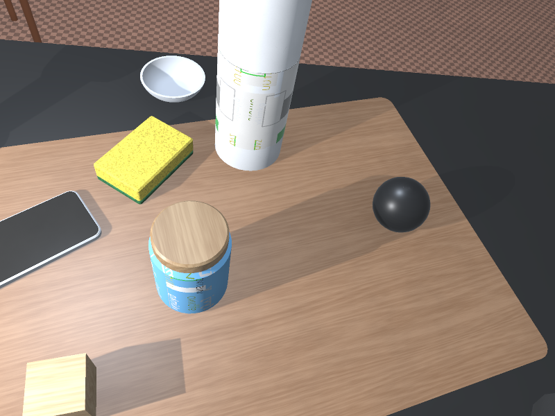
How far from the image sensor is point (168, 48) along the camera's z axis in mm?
2040

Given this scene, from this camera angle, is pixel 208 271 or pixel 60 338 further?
pixel 60 338

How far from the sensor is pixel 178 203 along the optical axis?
0.405 m

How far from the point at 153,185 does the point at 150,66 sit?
20.4 centimetres

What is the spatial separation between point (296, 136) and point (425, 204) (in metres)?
0.205

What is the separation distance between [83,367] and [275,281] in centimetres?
20.5

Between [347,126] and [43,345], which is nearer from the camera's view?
[43,345]

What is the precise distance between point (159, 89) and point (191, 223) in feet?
1.016

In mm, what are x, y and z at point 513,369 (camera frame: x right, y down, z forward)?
(248, 171, 470)

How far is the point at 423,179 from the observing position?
0.605 meters

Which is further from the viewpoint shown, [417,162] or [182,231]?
[417,162]

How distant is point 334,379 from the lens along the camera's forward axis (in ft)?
1.441

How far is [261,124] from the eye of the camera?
50.6cm

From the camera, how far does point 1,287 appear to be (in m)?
0.443

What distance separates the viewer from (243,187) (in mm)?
557

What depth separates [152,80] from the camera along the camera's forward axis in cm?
63.0

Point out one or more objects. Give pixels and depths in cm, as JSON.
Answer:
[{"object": "sponge", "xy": [144, 159], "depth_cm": 52.5}, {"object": "bowl", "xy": [173, 78], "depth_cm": 64.5}, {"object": "ball", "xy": [401, 204], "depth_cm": 50.0}, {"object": "jar", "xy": [190, 256], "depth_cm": 37.7}]

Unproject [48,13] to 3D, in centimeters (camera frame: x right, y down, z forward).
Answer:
(-106.1, -90.1, 206.4)
